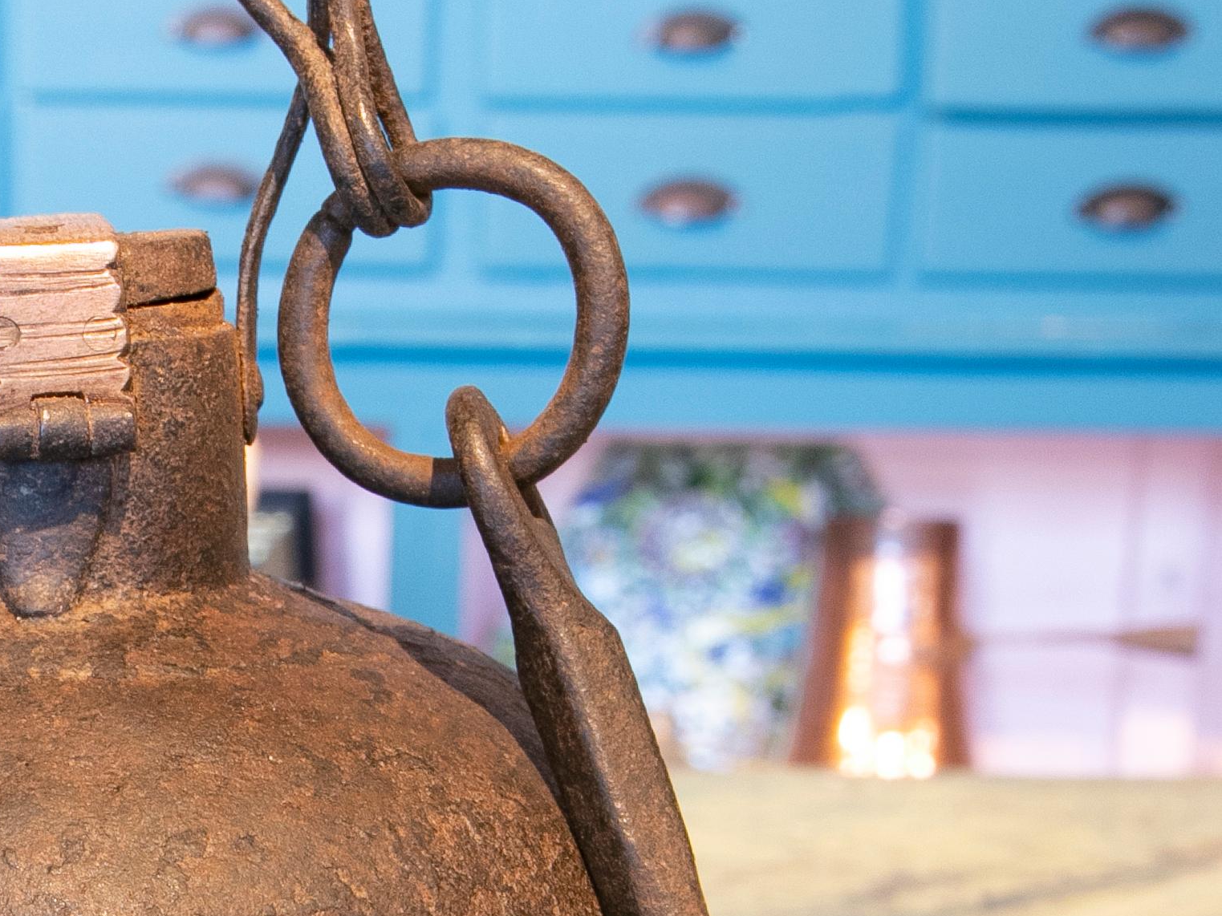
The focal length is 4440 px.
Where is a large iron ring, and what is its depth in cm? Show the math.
Pixel: (582, 360)
Endpoints: (315, 440), (604, 213)
Span in pixels = √((604 − 315)² + (440 − 213)²) = 367 px
Physical span ≈ 7.1 cm
Depth = focal length × physical span ÷ span in pixels = 4440 × 7.1 ÷ 367 = 85.9 cm
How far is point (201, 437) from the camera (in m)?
0.869
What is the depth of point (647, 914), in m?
0.848
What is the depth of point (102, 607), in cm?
86.3
